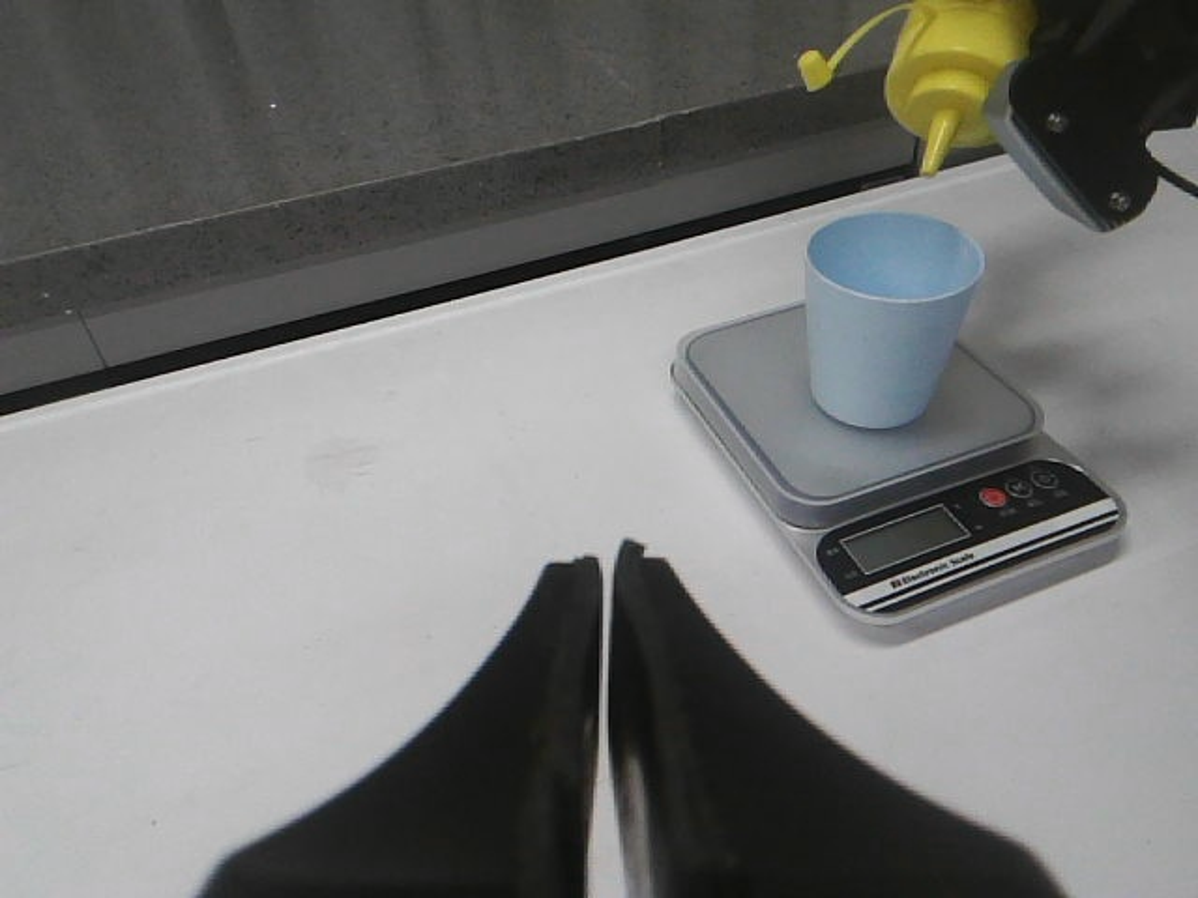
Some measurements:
To pick up the cup at x=891, y=275, how wide is it across?
=> 2.6 inches
